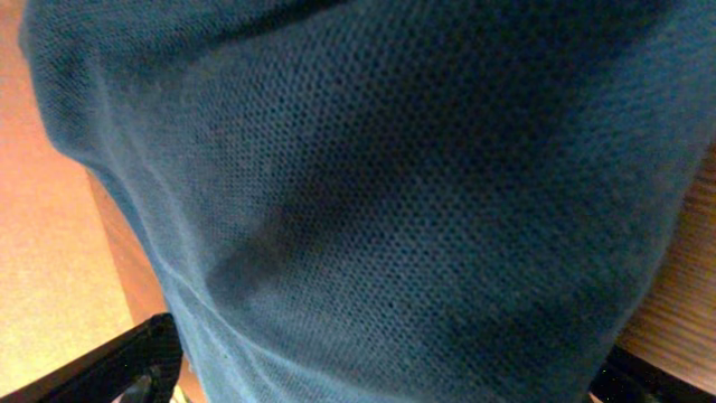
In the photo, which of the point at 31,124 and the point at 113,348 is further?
the point at 31,124

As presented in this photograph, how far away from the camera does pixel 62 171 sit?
0.34 metres

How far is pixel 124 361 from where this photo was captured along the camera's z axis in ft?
0.24

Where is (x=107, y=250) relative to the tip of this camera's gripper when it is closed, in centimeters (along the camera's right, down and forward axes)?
(-27.8, 1.9, 30.5)

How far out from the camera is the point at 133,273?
36.7cm

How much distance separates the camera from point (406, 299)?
0.07 metres

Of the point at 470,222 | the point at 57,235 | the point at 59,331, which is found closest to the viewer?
the point at 470,222

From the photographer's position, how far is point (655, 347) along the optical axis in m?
0.08

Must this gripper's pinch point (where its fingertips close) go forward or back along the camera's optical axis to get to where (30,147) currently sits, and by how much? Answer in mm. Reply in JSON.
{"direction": "forward", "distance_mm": 221}

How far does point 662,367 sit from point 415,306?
0.209ft

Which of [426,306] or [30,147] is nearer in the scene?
[426,306]

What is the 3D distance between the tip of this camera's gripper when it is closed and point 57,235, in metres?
0.40

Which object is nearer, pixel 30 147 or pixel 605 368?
pixel 605 368

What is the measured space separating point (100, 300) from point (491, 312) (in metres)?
0.49

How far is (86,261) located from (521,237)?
46.3cm

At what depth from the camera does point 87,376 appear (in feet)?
0.21

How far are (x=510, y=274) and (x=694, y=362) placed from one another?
53 millimetres

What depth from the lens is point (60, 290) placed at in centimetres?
38.1

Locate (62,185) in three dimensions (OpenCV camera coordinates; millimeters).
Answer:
(-286, -17, 346)

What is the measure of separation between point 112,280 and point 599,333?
48.6cm

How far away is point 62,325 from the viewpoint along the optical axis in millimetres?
397

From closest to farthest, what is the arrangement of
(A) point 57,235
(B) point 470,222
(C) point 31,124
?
(B) point 470,222, (C) point 31,124, (A) point 57,235

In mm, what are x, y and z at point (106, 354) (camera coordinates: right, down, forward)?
(-50, 30, 71)

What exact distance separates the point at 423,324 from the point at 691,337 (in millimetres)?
60

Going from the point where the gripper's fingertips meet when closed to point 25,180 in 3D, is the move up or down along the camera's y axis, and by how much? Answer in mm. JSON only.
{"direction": "up", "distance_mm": 53}

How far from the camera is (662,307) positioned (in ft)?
0.26

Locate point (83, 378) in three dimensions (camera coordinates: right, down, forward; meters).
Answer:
(-0.048, 0.031, 0.063)
